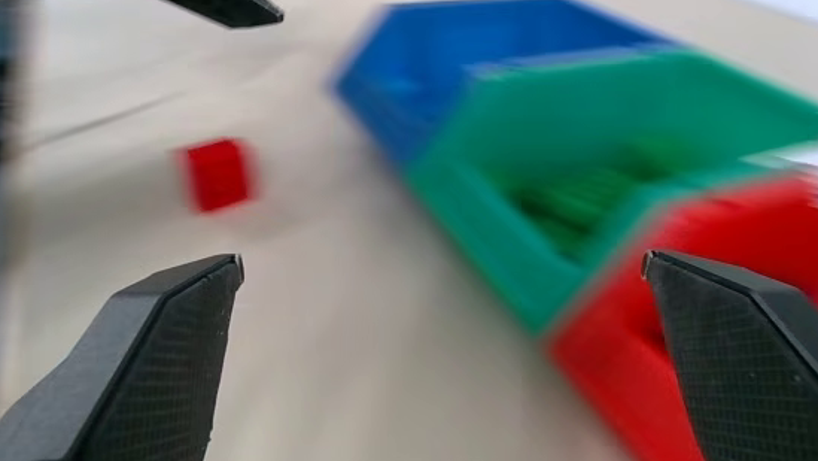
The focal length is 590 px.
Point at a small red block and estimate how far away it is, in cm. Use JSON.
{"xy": [219, 164], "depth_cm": 29.8}
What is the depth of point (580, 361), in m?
0.204
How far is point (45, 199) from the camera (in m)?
0.319
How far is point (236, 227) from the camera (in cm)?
30.6
